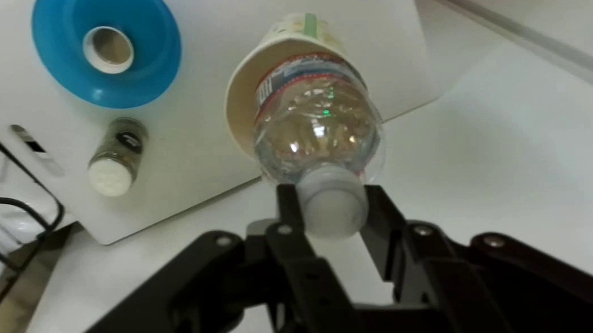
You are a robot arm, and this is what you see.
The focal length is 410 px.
Would you mind estimating how wide the small white cap near (109, 175) is, in millimetres? Close to 39 millimetres.
If you measured from the camera, would the small white cap near (109, 175) or the bottle near (318, 127) be closer? The nearer one is the bottle.
